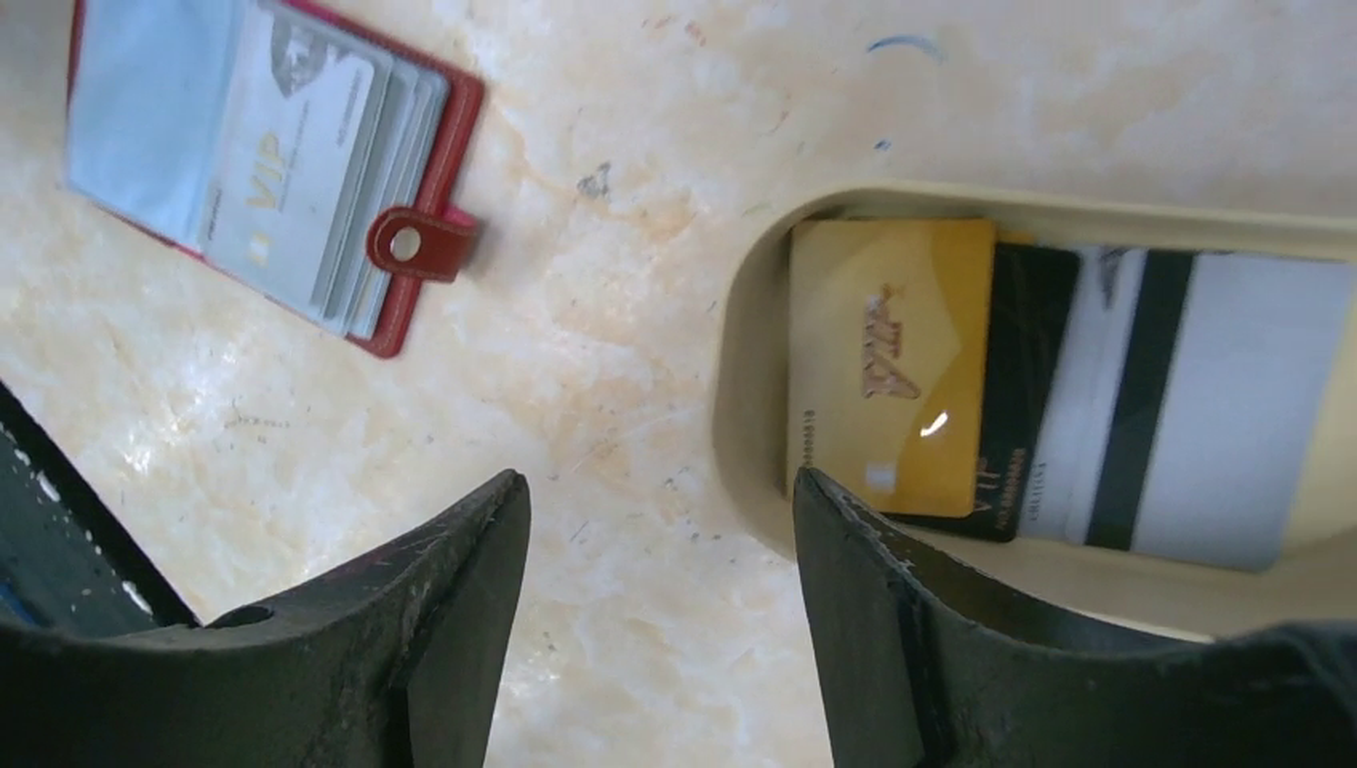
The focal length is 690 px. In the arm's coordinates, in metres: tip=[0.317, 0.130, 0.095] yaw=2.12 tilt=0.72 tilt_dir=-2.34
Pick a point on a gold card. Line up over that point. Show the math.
Gold card: at (887, 360)
Going straight down, the gripper lands at: (719, 407)
Offset right in the image ≈ 0.051 m
Offset up in the image ≈ 0.019 m
Image right, in the arm's axes = (cos(yaw), sin(yaw)) = (cos(2.12), sin(2.12)) = (-0.522, 0.853)
Image up, in the arm's axes = (-sin(yaw), cos(yaw)) = (-0.853, -0.522)
Move = offset right × image right + offset up × image up = 0.051 × (-0.522, 0.853) + 0.019 × (-0.853, -0.522) = (-0.043, 0.034) m
New position = tip + move = (0.317, 0.130) + (-0.043, 0.034) = (0.274, 0.164) m
Distance to move = √((-0.043)² + 0.034²) = 0.055 m
Lined up before moving (within 0.02 m)? 0.055 ≥ 0.02, so no
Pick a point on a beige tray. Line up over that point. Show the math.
Beige tray: at (752, 320)
Going straight down, the gripper lands at: (719, 407)
Offset right in the image ≈ 0.012 m
Offset up in the image ≈ 0.030 m
Image right, in the arm's axes = (cos(yaw), sin(yaw)) = (cos(2.12), sin(2.12)) = (-0.522, 0.853)
Image up, in the arm's axes = (-sin(yaw), cos(yaw)) = (-0.853, -0.522)
Move = offset right × image right + offset up × image up = 0.012 × (-0.522, 0.853) + 0.030 × (-0.853, -0.522) = (-0.032, -0.005) m
New position = tip + move = (0.317, 0.130) + (-0.032, -0.005) = (0.285, 0.125) m
Distance to move = √((-0.032)² + (-0.005)²) = 0.032 m
Lined up before moving (within 0.02 m)? 0.032 ≥ 0.02, so no
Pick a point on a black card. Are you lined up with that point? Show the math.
Black card: at (1031, 386)
Going straight down, the gripper lands at: (719, 407)
Offset right in the image ≈ 0.092 m
Offset up in the image ≈ 0.012 m
Image right, in the arm's axes = (cos(yaw), sin(yaw)) = (cos(2.12), sin(2.12)) = (-0.522, 0.853)
Image up, in the arm's axes = (-sin(yaw), cos(yaw)) = (-0.853, -0.522)
Move = offset right × image right + offset up × image up = 0.092 × (-0.522, 0.853) + 0.012 × (-0.853, -0.522) = (-0.058, 0.072) m
New position = tip + move = (0.317, 0.130) + (-0.058, 0.072) = (0.259, 0.202) m
Distance to move = √((-0.058)² + 0.072²) = 0.092 m
Lined up (within 0.02 m)? 0.092 ≥ 0.02, so no
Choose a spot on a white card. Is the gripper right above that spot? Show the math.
White card: at (1232, 416)
Going straight down, the gripper lands at: (719, 407)
Offset right in the image ≈ 0.147 m
Offset up in the image ≈ 0.005 m
Image right, in the arm's axes = (cos(yaw), sin(yaw)) = (cos(2.12), sin(2.12)) = (-0.522, 0.853)
Image up, in the arm's axes = (-sin(yaw), cos(yaw)) = (-0.853, -0.522)
Move = offset right × image right + offset up × image up = 0.147 × (-0.522, 0.853) + 0.005 × (-0.853, -0.522) = (-0.081, 0.123) m
New position = tip + move = (0.317, 0.130) + (-0.081, 0.123) = (0.236, 0.253) m
Distance to move = √((-0.081)² + 0.123²) = 0.147 m
Lined up (within 0.02 m)? 0.147 ≥ 0.02, so no
